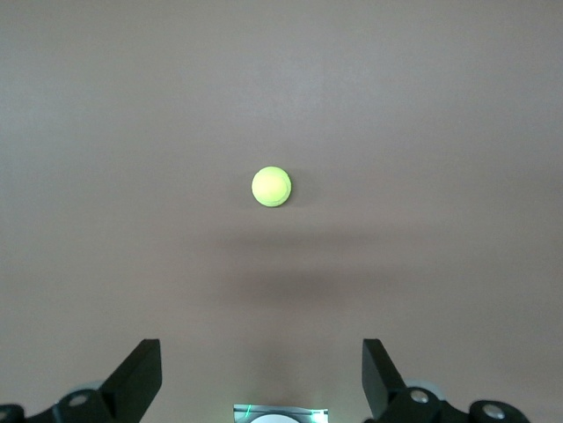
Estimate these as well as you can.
**Question:** How far is the tennis ball beyond where the jaws currently end, along the gripper axis?
1: 9.4 centimeters
2: 4.6 centimeters
3: 39.5 centimeters
4: 19.3 centimeters
**Answer:** 3

**Question:** How much higher or lower than the tool line is the tennis ball, as seen by the wrist camera?
1: down: 8.0 centimeters
2: up: 8.0 centimeters
**Answer:** 2

